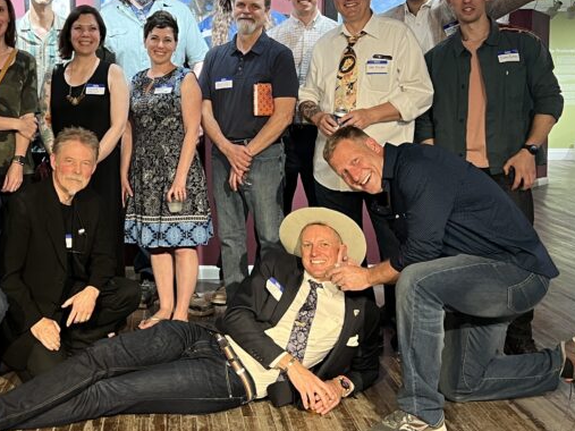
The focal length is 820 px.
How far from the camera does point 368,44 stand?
3.68 m

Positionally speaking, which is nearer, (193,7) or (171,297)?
(171,297)

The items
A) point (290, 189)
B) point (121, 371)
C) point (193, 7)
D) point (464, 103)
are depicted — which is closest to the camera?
point (121, 371)

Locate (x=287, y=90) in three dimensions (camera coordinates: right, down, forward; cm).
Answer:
(0, -59, 384)

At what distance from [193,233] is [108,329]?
68 centimetres

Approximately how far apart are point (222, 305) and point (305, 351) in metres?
1.53

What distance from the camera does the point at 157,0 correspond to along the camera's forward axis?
4.93 metres

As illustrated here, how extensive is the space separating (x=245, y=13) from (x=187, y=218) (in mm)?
1007

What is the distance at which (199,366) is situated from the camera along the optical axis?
293 centimetres

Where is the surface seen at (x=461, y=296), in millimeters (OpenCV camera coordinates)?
(582, 271, 2940)

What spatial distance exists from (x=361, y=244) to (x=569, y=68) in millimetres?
14296

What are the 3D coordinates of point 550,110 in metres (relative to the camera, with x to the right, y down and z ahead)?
(1.12, -0.46, 3.68)

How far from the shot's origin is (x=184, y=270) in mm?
3848

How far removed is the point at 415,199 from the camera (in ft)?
9.21

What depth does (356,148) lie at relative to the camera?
2.78 meters

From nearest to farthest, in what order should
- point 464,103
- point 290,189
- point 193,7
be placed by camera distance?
point 464,103, point 290,189, point 193,7

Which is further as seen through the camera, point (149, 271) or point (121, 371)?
point (149, 271)

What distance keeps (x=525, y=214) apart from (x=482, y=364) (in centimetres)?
86

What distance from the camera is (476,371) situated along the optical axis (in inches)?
126

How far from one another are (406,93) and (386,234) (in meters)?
0.67

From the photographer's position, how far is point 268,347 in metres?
2.97

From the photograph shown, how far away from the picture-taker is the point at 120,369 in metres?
2.87
